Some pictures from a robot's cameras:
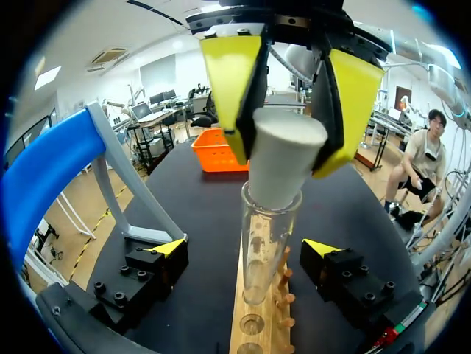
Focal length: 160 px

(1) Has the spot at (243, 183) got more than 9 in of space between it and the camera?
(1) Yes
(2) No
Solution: 1
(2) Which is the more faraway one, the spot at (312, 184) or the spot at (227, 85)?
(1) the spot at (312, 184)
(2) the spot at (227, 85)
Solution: 1
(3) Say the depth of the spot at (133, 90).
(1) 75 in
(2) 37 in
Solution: 1
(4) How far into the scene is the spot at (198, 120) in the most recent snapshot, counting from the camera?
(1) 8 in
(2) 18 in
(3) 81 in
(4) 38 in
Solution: 3
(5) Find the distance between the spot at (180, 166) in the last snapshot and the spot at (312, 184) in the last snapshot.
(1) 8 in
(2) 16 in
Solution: 2
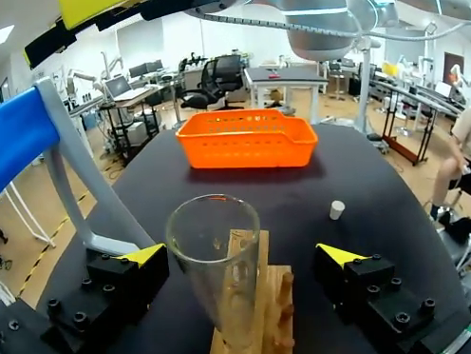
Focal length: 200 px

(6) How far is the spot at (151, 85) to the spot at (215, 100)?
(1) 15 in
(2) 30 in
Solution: 2
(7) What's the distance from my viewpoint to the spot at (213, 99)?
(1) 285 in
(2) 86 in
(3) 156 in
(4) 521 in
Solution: 2
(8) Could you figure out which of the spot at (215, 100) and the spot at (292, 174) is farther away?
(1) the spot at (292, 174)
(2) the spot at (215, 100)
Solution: 2
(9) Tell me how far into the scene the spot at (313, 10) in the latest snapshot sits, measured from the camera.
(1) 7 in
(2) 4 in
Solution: 1
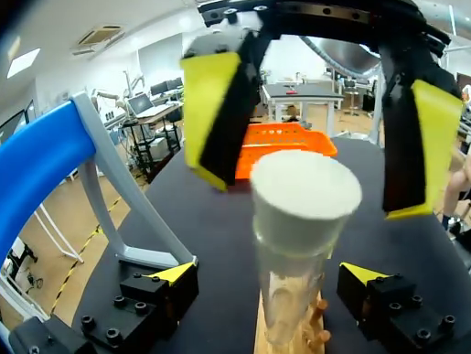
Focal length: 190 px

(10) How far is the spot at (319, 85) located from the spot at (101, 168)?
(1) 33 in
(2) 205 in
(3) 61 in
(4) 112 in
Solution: 2
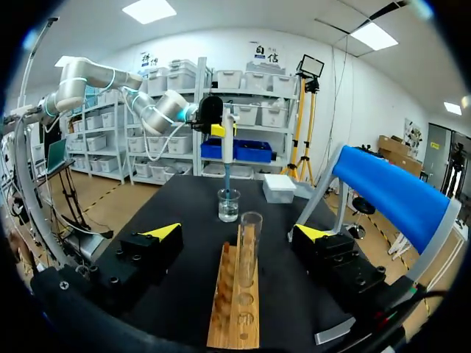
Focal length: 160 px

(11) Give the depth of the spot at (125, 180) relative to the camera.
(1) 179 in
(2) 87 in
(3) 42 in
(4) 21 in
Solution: 2
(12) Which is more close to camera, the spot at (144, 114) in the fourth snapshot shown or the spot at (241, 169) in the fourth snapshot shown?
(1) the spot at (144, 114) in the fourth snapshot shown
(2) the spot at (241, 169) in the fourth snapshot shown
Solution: 1
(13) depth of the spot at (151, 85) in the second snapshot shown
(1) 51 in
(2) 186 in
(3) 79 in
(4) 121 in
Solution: 3
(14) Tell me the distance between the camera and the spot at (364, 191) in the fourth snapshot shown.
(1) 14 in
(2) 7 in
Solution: 2
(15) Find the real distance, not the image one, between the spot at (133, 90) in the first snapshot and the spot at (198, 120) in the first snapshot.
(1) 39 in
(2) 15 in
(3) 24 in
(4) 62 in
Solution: 4
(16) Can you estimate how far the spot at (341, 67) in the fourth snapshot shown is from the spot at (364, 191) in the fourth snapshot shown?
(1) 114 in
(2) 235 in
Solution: 1
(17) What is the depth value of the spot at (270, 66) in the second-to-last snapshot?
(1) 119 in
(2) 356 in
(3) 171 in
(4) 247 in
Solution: 3
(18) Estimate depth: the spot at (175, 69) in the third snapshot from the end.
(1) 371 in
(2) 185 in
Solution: 2
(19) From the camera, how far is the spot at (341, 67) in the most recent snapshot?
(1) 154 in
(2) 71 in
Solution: 2
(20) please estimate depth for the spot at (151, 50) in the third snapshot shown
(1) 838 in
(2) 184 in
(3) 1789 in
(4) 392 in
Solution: 2
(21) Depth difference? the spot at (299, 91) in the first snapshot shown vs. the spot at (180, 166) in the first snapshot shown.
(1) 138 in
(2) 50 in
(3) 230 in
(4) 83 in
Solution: 1
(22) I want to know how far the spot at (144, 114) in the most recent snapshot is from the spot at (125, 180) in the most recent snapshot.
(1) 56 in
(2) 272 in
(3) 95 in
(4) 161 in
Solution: 3
